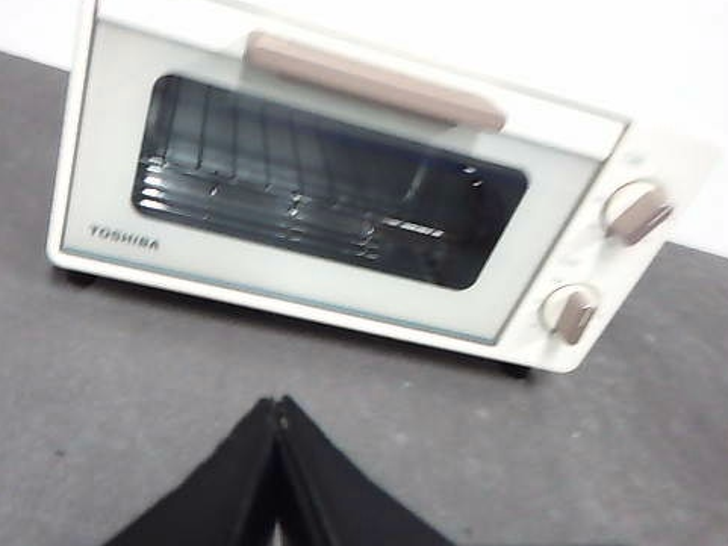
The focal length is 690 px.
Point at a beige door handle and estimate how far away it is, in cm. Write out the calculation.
Position in the image: (288, 59)
Endpoints: (247, 46), (504, 122)
Span in the image = sqrt((504 - 247)**2 + (122 - 46)**2) = 268 px
True span ~ 13.5 cm
Distance = focal length * true span / span in the image = 690 * 13.5 / 268 = 34.8 cm
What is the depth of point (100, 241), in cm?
41.0
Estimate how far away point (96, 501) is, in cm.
32.0
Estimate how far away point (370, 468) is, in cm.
38.8
